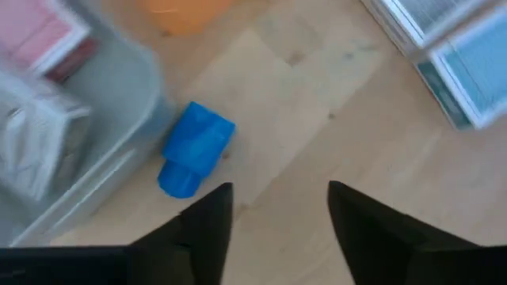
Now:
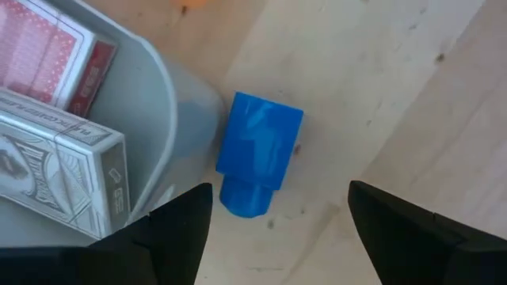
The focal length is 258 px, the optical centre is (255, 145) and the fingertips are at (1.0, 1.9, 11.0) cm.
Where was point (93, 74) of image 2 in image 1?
[74, 59]
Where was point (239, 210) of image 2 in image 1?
[172, 189]
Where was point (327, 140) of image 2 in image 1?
[249, 153]
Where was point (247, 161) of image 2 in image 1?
[188, 151]
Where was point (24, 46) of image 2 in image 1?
[20, 20]
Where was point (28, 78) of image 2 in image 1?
[13, 45]
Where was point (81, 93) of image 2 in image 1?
[59, 70]
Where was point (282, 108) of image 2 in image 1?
[221, 119]
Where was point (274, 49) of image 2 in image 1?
[226, 80]
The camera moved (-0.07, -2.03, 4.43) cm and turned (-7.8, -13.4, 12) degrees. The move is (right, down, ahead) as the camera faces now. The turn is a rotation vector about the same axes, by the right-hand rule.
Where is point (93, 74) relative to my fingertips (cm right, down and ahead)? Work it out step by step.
Same point in image 1: (74, 59)
Lens distortion: small
Corrected for the turn = (74, 59) rotated by (7.8, 13.4, -12) degrees = (131, 63)
Parallax in x = 131 - 93 = 38 px
Pixels from centre = 131 - 255 = -124 px
Depth = (focal length * move right - pixels from centre * move ahead) / parallax = (258 * (-0.07) - (-124) * 4.43) / 38 = (-18.06 - (-549.32)) / 38 = 531.26 / 38 = 14.0 cm
Right of the camera = (x - centre x) * depth / focal length = (93 - 255) * 14.0 / 258 = -8.8 cm
Down from the camera = (y - centre y) * depth / focal length = (74 - 145) * 14.0 / 258 = -3.9 cm
From the fingertips = (right, down, depth) - fingertips = (-8.8, -3.9, 14.0) - (1.0, 1.9, 11.0) = (-9.8, -5.8, 3.0) cm
Between the fingers? no
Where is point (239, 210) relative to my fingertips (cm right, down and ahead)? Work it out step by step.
Same point in image 1: (172, 189)
Lens distortion: small
Corrected for the turn = (172, 189) rotated by (7.8, 13.4, -12) degrees = (242, 162)
Parallax in y = 162 - 210 = -48 px
Pixels from centre = 162 - 145 = 17 px
Depth = (focal length * move down - pixels from centre * move ahead) / parallax = (258 * (-2.03) - 17 * 4.43) / (-48) = (-523.74 - 75.31) / (-48) = -599.05 / (-48) = 12.5 cm
Right of the camera = (x - centre x) * depth / focal length = (239 - 255) * 12.5 / 258 = -0.8 cm
Down from the camera = (y - centre y) * depth / focal length = (210 - 145) * 12.5 / 258 = 3.1 cm
From the fingertips = (right, down, depth) - fingertips = (-0.8, 3.1, 12.5) - (1.0, 1.9, 11.0) = (-1.8, 1.2, 1.5) cm
Between the fingers? maybe
